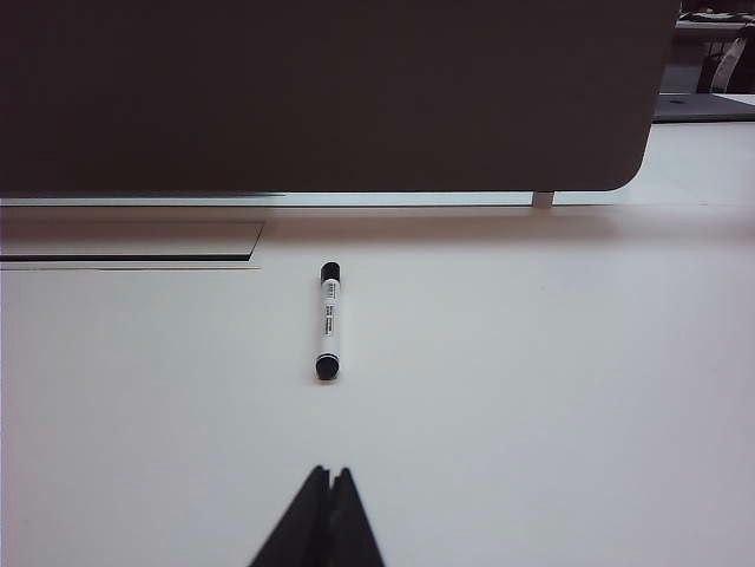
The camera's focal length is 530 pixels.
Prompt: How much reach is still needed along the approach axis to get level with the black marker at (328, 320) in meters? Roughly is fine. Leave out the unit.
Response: 0.25

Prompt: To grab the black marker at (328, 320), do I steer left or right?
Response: left

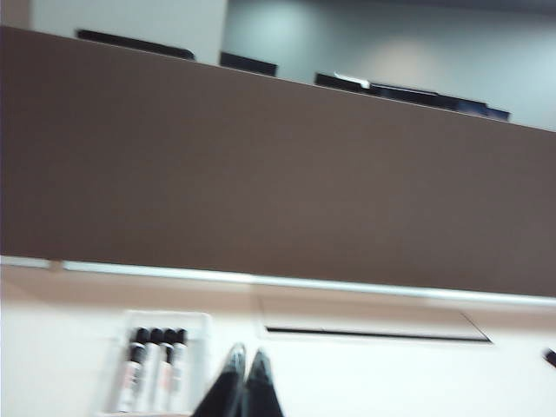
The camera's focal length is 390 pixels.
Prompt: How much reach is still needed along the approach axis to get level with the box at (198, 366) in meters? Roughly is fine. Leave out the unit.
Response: 0.24

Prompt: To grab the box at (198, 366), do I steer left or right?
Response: left

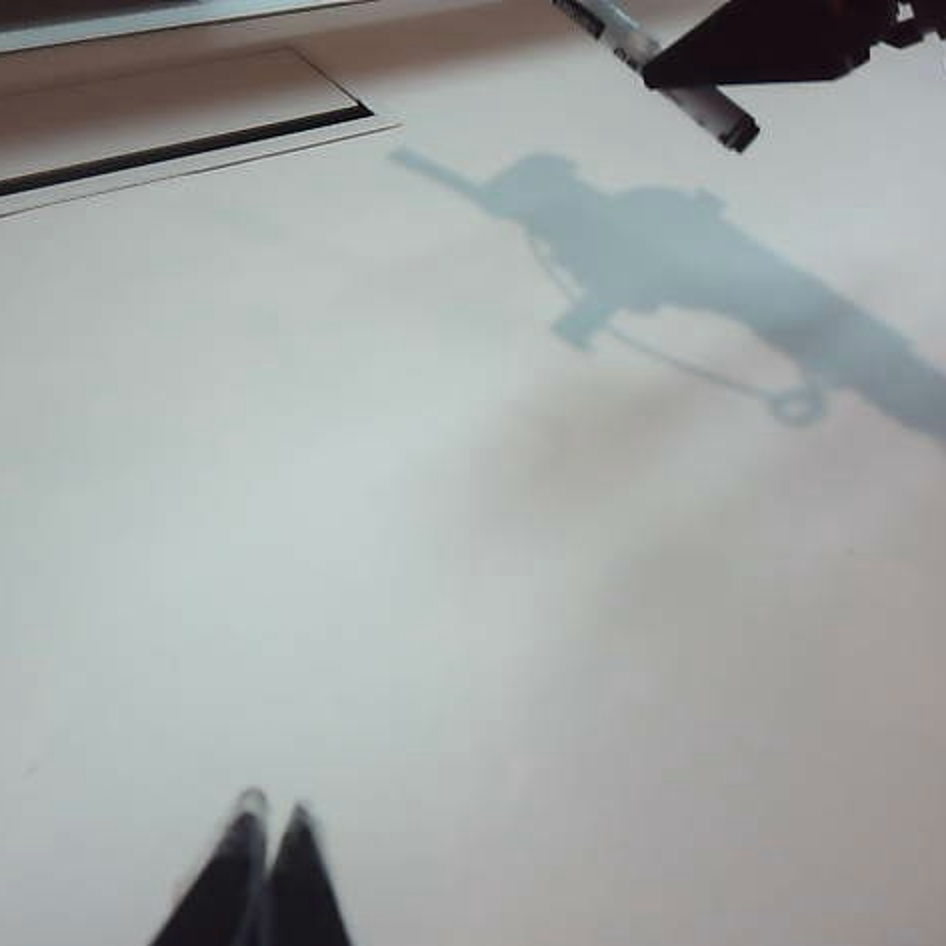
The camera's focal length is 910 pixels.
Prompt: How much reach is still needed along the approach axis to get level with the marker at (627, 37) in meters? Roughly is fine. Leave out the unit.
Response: 0.38

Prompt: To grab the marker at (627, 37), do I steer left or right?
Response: right

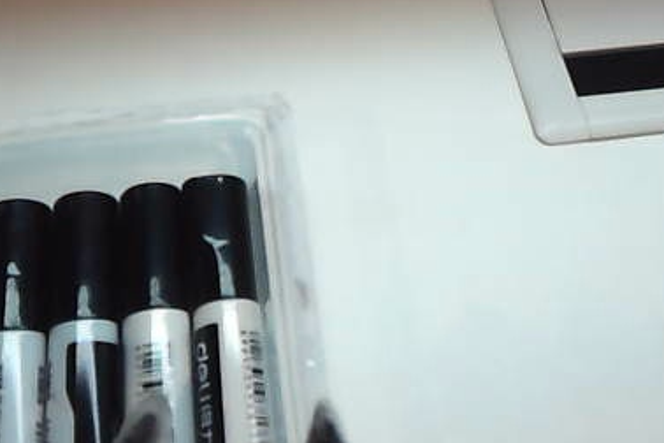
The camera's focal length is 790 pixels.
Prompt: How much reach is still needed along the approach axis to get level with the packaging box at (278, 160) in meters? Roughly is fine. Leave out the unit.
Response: 0.11

